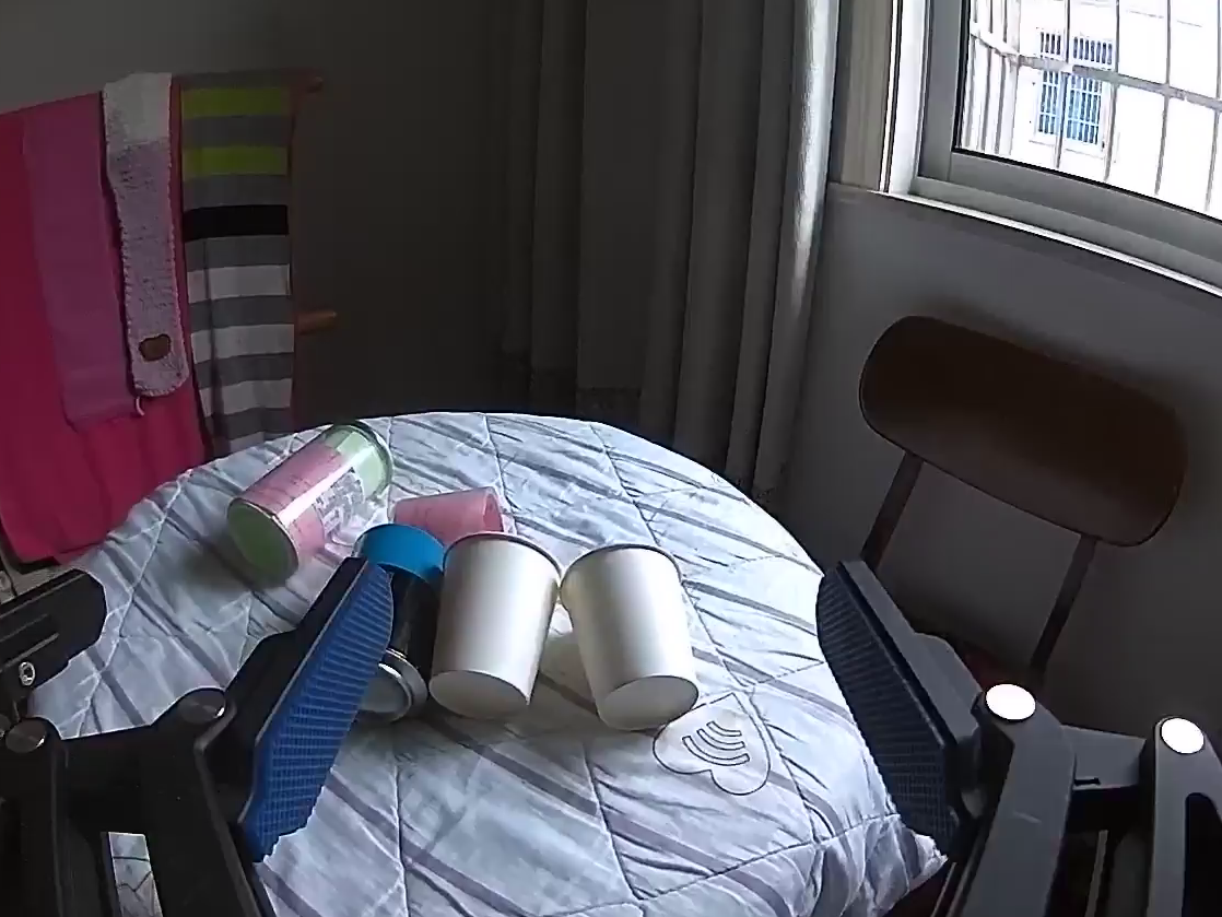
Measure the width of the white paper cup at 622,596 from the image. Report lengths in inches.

about 2.3 in

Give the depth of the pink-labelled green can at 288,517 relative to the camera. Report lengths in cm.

about 40.6 cm

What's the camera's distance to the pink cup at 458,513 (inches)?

about 16.6 in

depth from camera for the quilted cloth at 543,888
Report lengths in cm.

about 23.7 cm

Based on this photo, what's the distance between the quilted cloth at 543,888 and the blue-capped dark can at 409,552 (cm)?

about 20.7 cm

